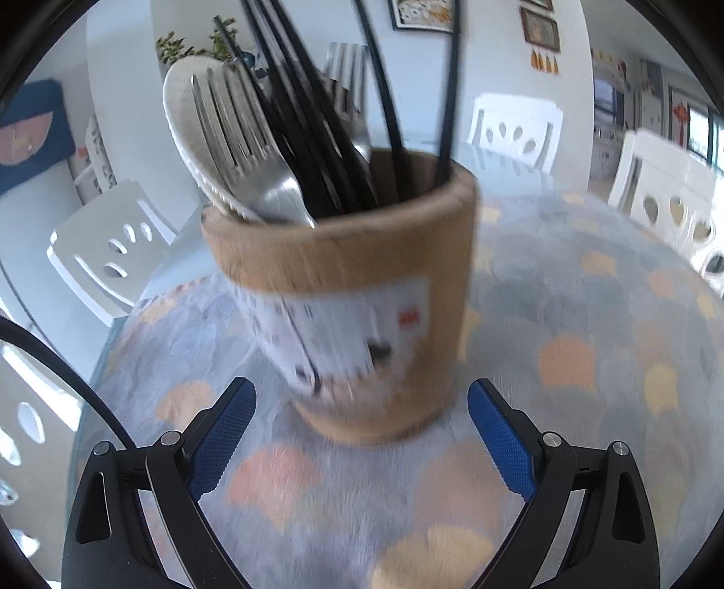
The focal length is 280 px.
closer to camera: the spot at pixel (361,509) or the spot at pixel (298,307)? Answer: the spot at pixel (298,307)
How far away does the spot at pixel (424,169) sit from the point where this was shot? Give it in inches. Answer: around 3.9 inches
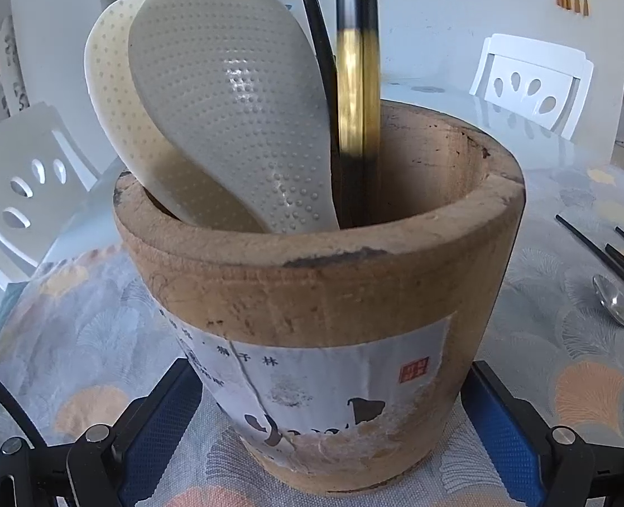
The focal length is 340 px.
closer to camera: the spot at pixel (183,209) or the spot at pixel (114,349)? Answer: the spot at pixel (183,209)
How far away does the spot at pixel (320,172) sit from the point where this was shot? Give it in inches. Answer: around 3.6 inches
